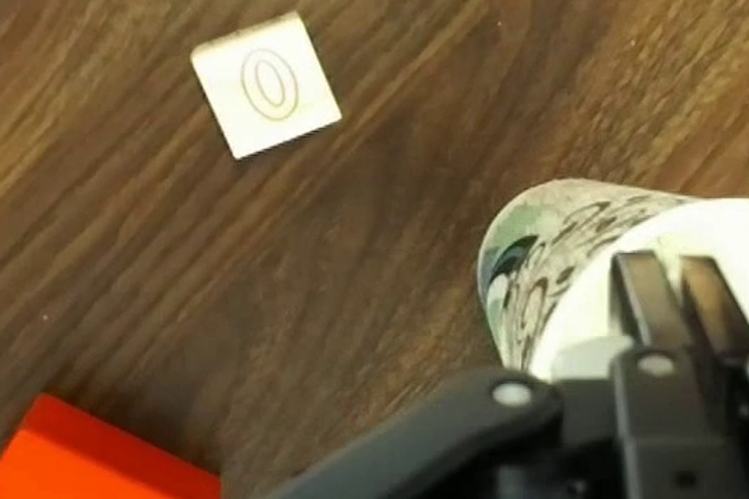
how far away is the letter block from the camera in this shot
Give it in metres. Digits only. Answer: 0.275
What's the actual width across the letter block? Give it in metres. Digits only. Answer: 0.031
